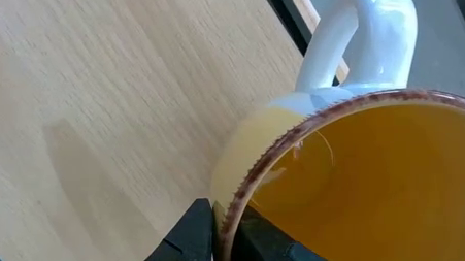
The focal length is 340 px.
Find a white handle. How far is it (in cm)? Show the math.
Position in the image: (373, 6)
Edges: (312, 37), (416, 37)
Size in the image = 416 - 312 = 104 px
Physical size: about 3.2 cm
Distance = focal length * physical size / size in the image = 340 * 3.2 / 104 = 10.5 cm
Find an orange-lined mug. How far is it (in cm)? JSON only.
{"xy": [377, 167], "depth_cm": 13.3}
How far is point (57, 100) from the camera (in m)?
0.179
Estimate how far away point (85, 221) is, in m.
0.186
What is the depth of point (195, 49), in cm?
19.2
